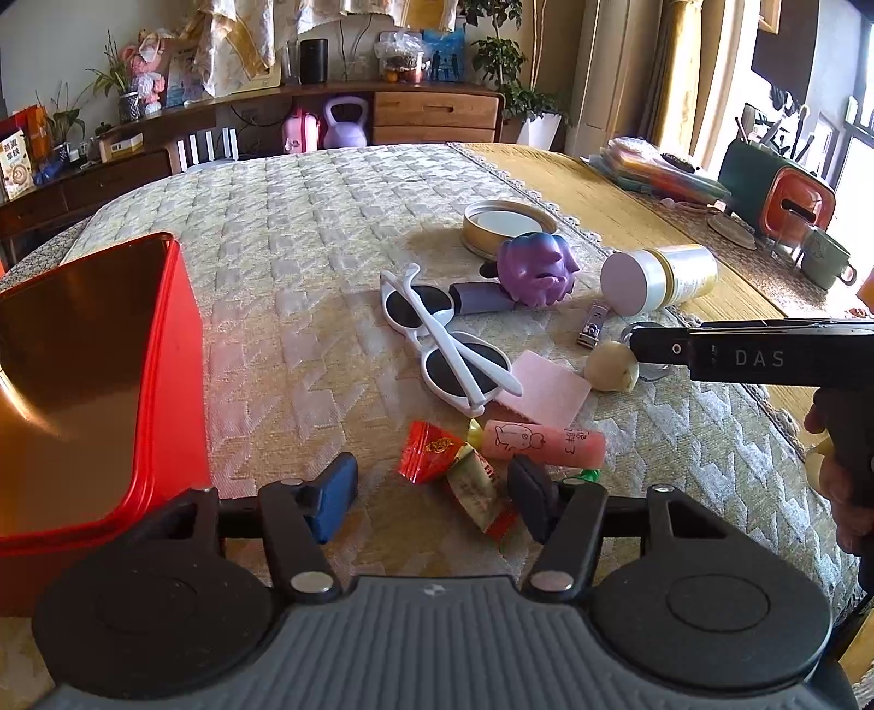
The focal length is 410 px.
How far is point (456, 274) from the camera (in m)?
0.28
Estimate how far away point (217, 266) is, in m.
0.28
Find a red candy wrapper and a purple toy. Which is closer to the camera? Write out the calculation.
Red candy wrapper: at (432, 449), depth: about 14.9 cm
Purple toy: at (535, 262), depth: about 22.9 cm
Comparison: 14.9 < 22.9
Closer to the camera: red candy wrapper
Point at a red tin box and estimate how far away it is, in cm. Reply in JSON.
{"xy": [101, 338], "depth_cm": 20.0}
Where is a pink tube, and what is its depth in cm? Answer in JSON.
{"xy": [553, 447], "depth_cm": 15.9}
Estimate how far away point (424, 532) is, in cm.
14.7
